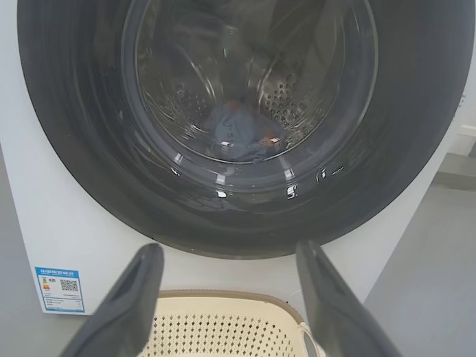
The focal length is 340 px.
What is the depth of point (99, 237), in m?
0.478
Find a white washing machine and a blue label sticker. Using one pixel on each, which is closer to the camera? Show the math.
White washing machine: pixel (140, 107), depth ≈ 40.2 cm
Blue label sticker: pixel (58, 282), depth ≈ 52.2 cm
Compare the depths: 40.2 < 52.2
Closer: white washing machine
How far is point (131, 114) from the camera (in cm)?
39.6
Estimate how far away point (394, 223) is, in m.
0.510
